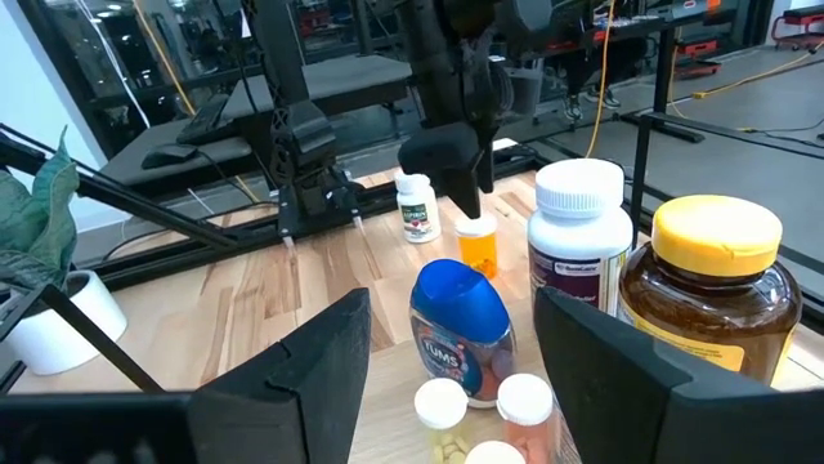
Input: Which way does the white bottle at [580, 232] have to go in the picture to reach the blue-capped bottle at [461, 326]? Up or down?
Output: Down.
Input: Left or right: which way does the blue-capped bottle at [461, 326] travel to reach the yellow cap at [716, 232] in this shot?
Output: Right.
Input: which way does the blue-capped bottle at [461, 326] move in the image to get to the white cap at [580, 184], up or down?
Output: Up.
